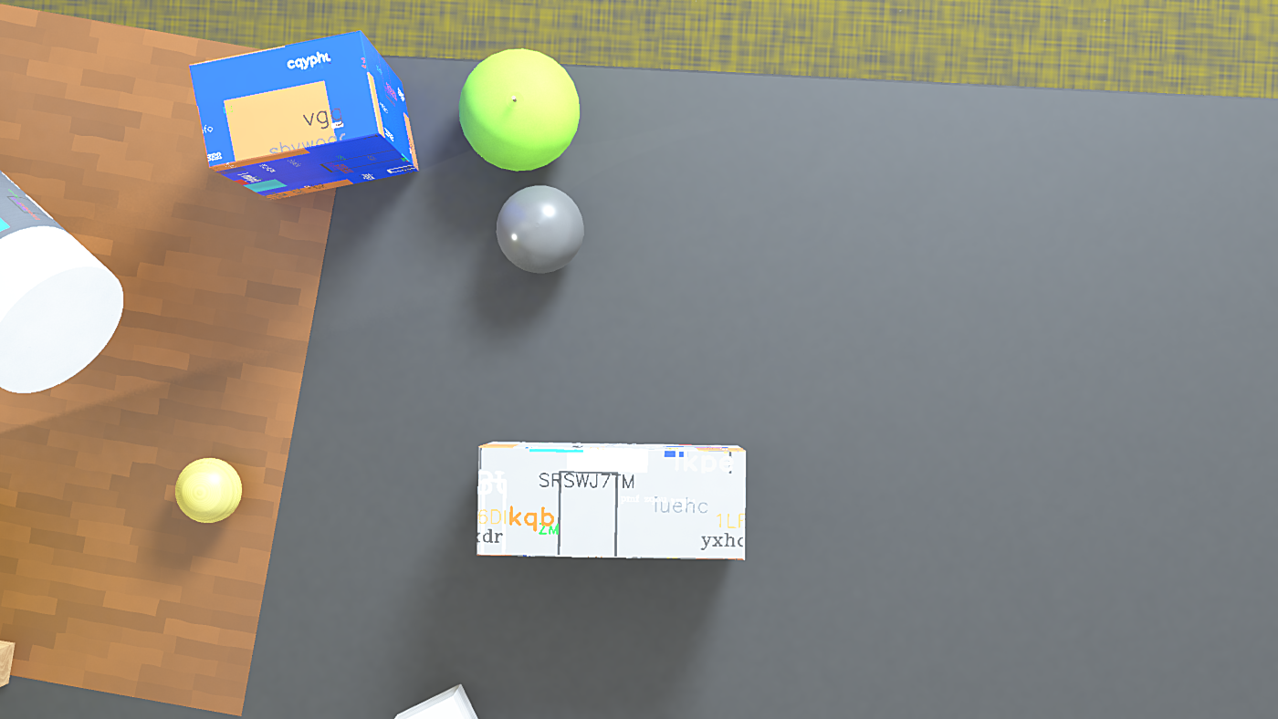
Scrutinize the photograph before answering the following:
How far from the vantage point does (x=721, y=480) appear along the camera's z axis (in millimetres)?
1016

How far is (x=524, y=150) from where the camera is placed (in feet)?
3.468

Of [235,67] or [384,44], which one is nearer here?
[235,67]

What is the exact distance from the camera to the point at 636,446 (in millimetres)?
1062

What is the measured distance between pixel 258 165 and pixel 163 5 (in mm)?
995

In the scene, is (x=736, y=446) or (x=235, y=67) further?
(x=736, y=446)

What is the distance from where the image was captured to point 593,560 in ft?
3.650

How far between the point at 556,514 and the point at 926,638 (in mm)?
277

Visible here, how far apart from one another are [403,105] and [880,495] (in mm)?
414

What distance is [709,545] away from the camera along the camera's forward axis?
1016mm

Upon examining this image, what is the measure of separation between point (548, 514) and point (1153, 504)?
16.28 inches

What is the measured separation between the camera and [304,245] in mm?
1117

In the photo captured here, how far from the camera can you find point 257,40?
6.162 feet

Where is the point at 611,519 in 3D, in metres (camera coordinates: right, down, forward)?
(-0.017, 0.099, 1.016)

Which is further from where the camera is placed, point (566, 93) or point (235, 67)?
point (566, 93)

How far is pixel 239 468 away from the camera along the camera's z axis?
1.115 meters

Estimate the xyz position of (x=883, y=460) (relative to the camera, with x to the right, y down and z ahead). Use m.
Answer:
(0.165, 0.068, 1.113)
